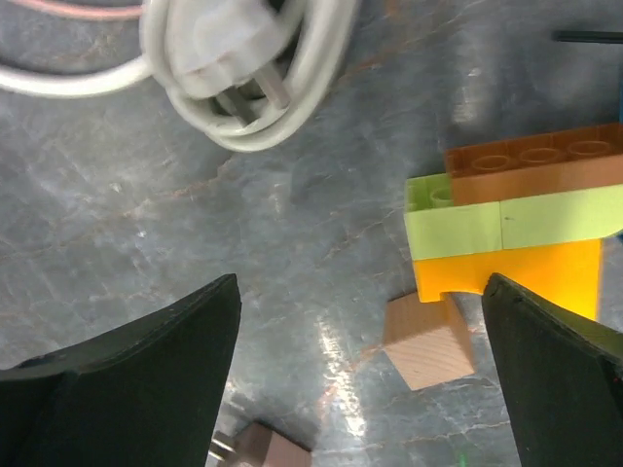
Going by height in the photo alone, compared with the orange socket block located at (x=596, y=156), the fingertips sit lower.
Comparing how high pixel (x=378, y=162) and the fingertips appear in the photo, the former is higher.
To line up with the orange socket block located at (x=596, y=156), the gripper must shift right.
